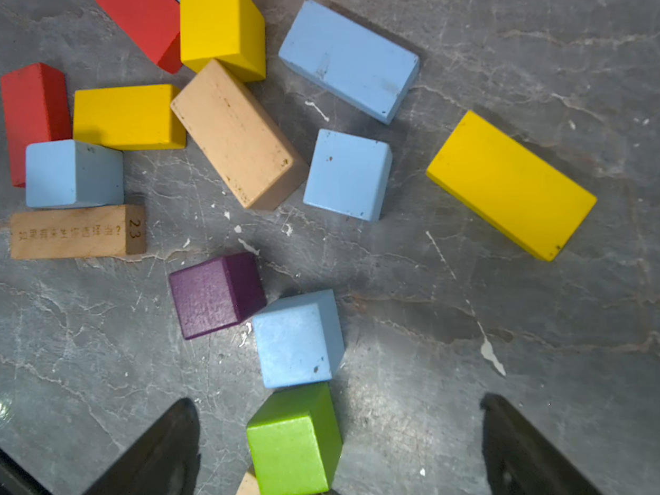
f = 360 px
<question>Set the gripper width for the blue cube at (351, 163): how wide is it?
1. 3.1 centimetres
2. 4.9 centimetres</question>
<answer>1. 3.1 centimetres</answer>
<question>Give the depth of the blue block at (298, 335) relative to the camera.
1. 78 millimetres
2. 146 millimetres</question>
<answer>2. 146 millimetres</answer>
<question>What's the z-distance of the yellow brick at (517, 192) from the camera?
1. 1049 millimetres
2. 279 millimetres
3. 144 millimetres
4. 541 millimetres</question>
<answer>3. 144 millimetres</answer>
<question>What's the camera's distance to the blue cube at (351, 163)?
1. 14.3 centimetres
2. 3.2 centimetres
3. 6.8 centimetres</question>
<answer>1. 14.3 centimetres</answer>
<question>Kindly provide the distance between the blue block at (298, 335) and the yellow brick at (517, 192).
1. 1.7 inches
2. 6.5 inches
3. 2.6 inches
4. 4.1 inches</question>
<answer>4. 4.1 inches</answer>
